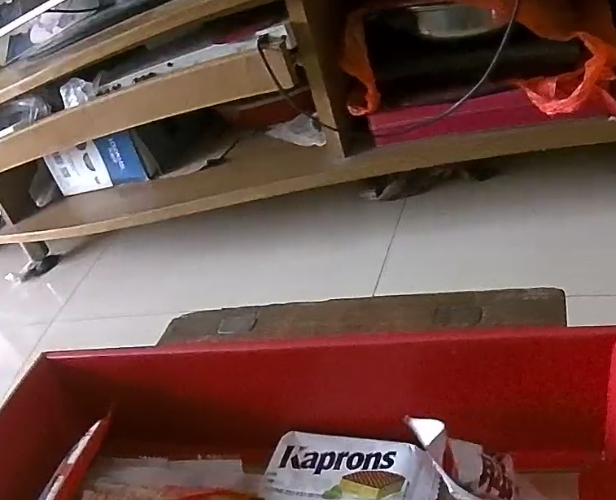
Which is at a greater distance from the camera, point column 571, row 160 or point column 183, row 486? Tell me briefly. -> That would be point column 571, row 160.
i need the depth for point column 248, row 127
Tell me briefly. -> Maybe 99.9 cm.
Which is the more faraway one, point column 464, row 262 or point column 351, row 328? Tell me briefly. -> The farther one is point column 464, row 262.
Compute the depth of point column 418, row 340 in camera coordinates. Tell me briefly. -> The camera is 21.7 cm from point column 418, row 340.
How far away from the viewer does point column 445, row 250 sit? Tell me briefly. -> Somewhere near 78.1 cm.
How much is the distance from point column 464, row 262 to point column 418, row 340? Tell me briefly. -> Around 55.4 cm.
